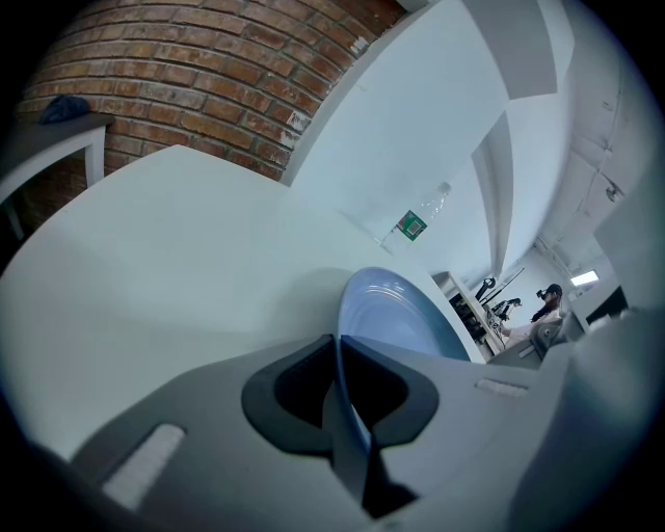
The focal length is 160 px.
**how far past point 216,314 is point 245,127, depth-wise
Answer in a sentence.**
That's about 241 millimetres.

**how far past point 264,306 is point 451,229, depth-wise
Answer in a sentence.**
That's about 827 millimetres.

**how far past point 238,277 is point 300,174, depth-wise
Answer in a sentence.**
That's about 196 millimetres.

